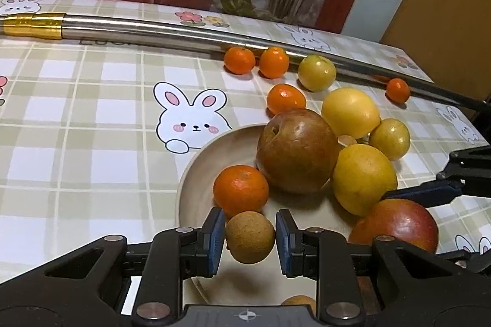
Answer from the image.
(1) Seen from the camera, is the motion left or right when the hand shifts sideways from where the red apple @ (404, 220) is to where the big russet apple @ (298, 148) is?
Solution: left
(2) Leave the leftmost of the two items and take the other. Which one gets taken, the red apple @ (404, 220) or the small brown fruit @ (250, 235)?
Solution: the red apple
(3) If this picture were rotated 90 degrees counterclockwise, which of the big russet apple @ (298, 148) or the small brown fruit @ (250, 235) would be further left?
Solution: the big russet apple
